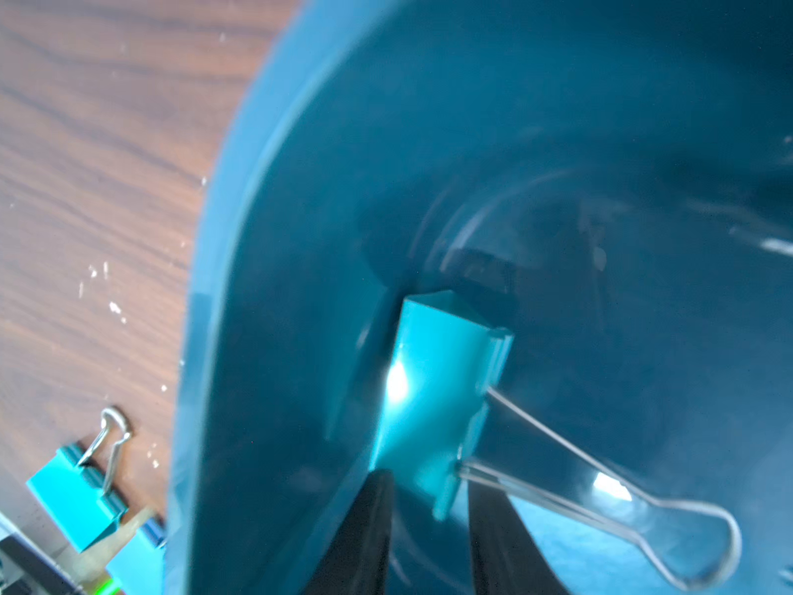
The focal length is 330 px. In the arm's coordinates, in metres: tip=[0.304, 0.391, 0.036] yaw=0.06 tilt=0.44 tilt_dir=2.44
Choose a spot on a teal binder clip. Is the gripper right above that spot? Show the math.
Teal binder clip: at (69, 486)
Spot straight below the gripper: (440, 456)
Error right in the picture ≈ -0.214 m
Error up in the picture ≈ -0.063 m
Picture right, in the arm's axes = (cos(yaw), sin(yaw)) = (cos(0.06), sin(0.06)) = (0.998, 0.060)
Picture up, in the arm's axes = (-sin(yaw), cos(yaw)) = (-0.060, 0.998)
Move = error right × picture right + error up × picture up = -0.214 × (0.998, 0.060) + (-0.063) × (-0.060, 0.998) = (-0.210, -0.076) m
Goal = tip + move = (0.304, 0.391) + (-0.210, -0.076) = (0.094, 0.315) m
Length of the move = √((-0.210)² + (-0.076)²) = 0.223 m
Lined up (within 0.02 m)? 0.223 ≥ 0.02, so no
